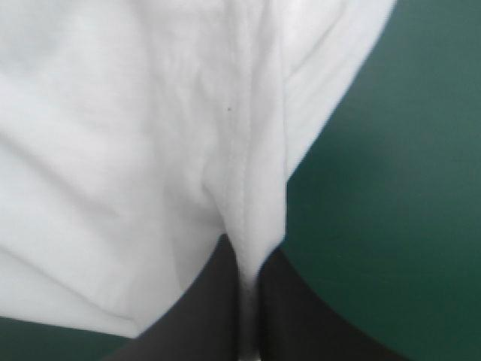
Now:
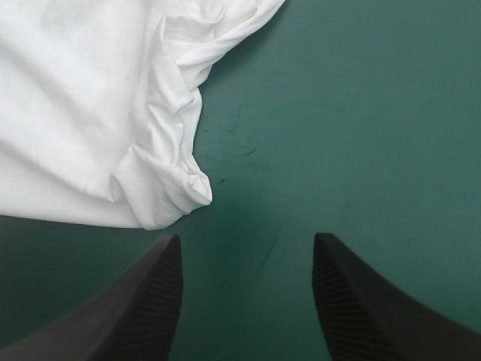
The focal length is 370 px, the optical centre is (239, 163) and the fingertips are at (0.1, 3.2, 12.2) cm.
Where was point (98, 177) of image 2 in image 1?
[117, 286]
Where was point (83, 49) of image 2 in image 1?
[63, 96]
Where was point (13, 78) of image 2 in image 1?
out of view
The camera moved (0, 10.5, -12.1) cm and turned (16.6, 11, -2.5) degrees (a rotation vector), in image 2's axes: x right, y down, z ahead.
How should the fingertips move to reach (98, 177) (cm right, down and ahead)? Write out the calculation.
In image 1: (117, 286)
Lens distortion: small
Corrected for the turn = (117, 286) rotated by (-16.6, -11, 2.5) degrees = (-8, 434)
Parallax in y = 434 - 177 = 257 px
Pixels from centre = 434 - 163 = 271 px
Depth = (focal length * move down - pixels from centre * move ahead) / parallax = (370 * 10.5 - 271 * (-12.1)) / 257 = (3885 - (-3279.1)) / 257 = 7164.1 / 257 = 27.9 cm
Right of the camera = (x - centre x) * depth / focal length = (98 - 239) * 27.9 / 370 = -10.6 cm
Down from the camera = (y - centre y) * depth / focal length = (177 - 163) * 27.9 / 370 = 1.1 cm
Offset = (right, down, depth) - fingertips = (-10.6, 1.1, 27.9) - (0.1, 3.2, 12.2) = (-10.7, -2.1, 15.7) cm
Between the fingers? no
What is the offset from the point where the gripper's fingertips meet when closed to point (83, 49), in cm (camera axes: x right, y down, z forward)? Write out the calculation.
In image 1: (63, 96)
Lens distortion: small
Corrected for the turn = (63, 96) rotated by (-16.6, -11, 2.5) degrees = (-30, 193)
Parallax in y = 193 - 49 = 144 px
Pixels from centre = 193 - 163 = 30 px
Depth = (focal length * move down - pixels from centre * move ahead) / parallax = (370 * 10.5 - 30 * (-12.1)) / 144 = (3885 - (-363)) / 144 = 4248 / 144 = 29.5 cm
Right of the camera ≈ -12.3 cm
Down from the camera ≈ -8.9 cm
Offset = (right, down, depth) - fingertips = (-12.3, -8.9, 29.5) - (0.1, 3.2, 12.2) = (-12.4, -12.1, 17.3) cm
Between the fingers? no
